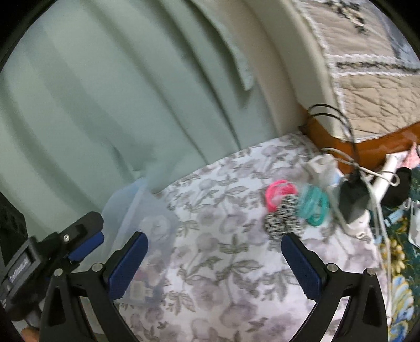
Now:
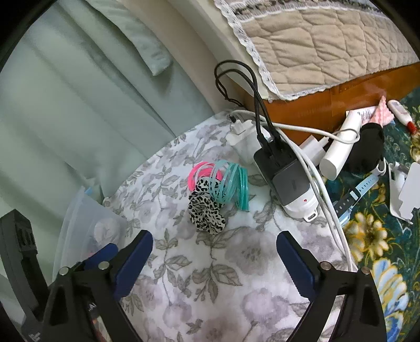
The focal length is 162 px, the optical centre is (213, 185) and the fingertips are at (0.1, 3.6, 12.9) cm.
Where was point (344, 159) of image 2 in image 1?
[383, 194]
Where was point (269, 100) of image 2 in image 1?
[342, 140]
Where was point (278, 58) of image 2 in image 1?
[355, 109]
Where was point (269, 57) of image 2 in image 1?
[350, 107]
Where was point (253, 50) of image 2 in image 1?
[342, 100]
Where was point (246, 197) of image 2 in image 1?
[324, 216]
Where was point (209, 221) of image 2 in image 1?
[291, 231]
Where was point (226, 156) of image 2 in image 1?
[295, 177]
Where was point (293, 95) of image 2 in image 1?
[358, 139]
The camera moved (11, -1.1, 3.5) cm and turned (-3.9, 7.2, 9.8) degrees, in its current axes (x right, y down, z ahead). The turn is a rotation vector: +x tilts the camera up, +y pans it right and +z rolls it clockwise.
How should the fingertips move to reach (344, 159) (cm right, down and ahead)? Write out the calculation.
Same point in image 1: (383, 194)
Lens distortion: too large to triangulate
Depth ~ 20.4 cm
Right of the camera ~ 22.3 cm
Down from the camera ~ -4.4 cm
Offset = (right, down, depth) - fingertips = (22.3, -4.4, 20.4) - (0.1, 3.6, 12.9) = (22.2, -8.0, 7.5) cm
Is that point where the fingertips would close? no
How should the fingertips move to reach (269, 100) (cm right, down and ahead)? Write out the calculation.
Same point in image 1: (342, 140)
Lens distortion: too large to triangulate
Depth ~ 20.5 cm
Right of the camera ~ 8.3 cm
Down from the camera ~ -12.5 cm
Offset = (right, down, depth) - fingertips = (8.3, -12.5, 20.5) - (0.1, 3.6, 12.9) = (8.2, -16.1, 7.6) cm
Is that point where the fingertips would close? no
